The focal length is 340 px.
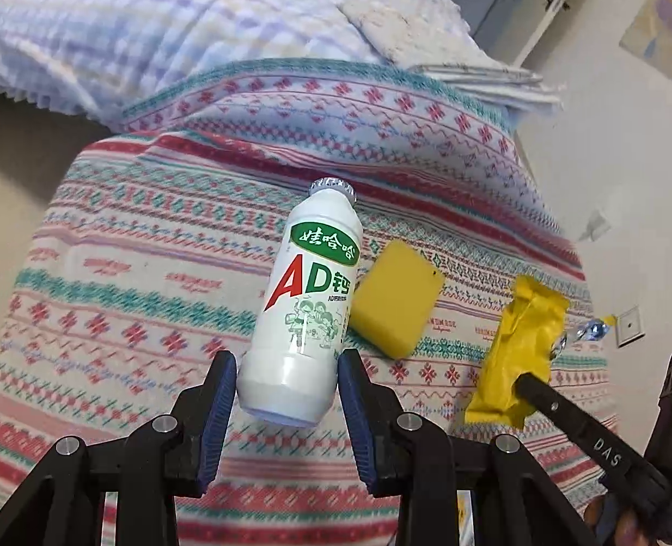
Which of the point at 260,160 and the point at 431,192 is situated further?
the point at 431,192

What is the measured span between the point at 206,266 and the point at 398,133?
0.197 m

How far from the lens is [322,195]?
14.7 centimetres

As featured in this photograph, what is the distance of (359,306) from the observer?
0.242m

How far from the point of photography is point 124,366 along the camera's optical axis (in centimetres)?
18.0

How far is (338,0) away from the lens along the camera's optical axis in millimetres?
418

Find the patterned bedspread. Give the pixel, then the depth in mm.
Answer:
[124, 299], 201 mm

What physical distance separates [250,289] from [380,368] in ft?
0.386

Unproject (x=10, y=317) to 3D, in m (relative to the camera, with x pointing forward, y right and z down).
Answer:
(0.160, -0.241, 0.034)

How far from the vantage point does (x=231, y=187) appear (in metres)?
0.283

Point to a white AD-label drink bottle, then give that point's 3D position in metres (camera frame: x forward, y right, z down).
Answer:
(304, 310), at (0.115, -0.011, 0.013)

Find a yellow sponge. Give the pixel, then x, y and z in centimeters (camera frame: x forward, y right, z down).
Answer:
(394, 304), at (25.2, 4.5, 2.3)

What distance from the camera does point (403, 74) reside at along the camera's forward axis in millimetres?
261

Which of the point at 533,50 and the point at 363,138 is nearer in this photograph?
the point at 363,138

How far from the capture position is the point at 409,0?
0.892 meters

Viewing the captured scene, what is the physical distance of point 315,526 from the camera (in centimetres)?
17.5

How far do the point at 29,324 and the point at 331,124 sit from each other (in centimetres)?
29.6

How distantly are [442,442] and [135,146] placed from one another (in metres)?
0.342

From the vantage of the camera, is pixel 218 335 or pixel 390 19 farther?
pixel 390 19

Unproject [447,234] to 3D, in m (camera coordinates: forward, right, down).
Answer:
(0.365, 0.127, -0.043)
